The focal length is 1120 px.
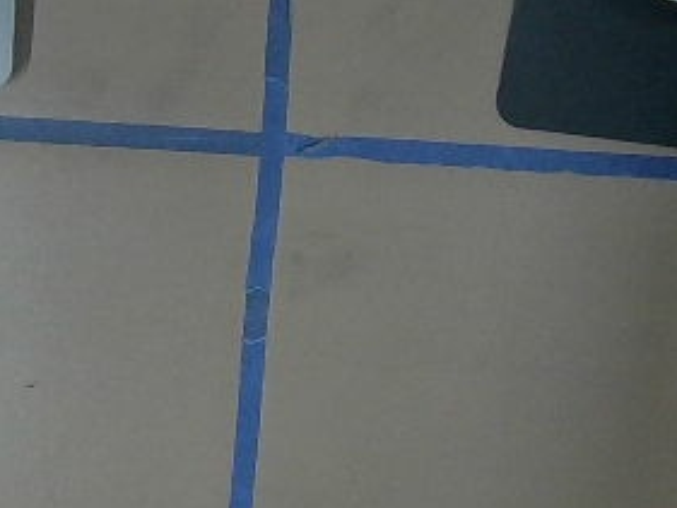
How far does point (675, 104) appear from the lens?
476mm

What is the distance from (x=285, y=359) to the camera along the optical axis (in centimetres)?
47.9

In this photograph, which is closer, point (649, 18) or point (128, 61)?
point (128, 61)

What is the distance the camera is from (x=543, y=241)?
483mm

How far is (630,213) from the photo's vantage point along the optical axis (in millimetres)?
486

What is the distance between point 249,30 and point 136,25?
0.148 ft

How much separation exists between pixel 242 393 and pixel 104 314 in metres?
0.068

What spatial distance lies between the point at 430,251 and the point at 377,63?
82mm

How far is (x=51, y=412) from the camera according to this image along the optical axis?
47.0cm

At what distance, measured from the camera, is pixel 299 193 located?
1.516ft

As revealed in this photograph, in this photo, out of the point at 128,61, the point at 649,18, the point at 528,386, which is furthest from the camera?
the point at 528,386

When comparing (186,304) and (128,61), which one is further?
(186,304)

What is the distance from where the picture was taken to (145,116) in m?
0.444

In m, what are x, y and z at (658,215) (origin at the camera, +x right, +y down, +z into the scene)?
(0.132, -0.017, 0.488)

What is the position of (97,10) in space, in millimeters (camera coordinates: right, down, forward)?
(-94, -96, 430)

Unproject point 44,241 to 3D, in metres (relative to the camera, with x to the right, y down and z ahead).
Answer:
(-0.120, -0.005, 0.451)

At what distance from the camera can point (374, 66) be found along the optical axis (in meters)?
0.453

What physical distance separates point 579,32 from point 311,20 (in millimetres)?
108

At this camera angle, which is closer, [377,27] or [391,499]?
[377,27]

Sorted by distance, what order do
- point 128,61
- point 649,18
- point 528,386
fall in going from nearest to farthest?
point 128,61
point 649,18
point 528,386

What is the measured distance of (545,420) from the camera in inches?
19.84

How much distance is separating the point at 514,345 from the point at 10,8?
0.252 m

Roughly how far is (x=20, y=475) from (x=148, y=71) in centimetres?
18.3
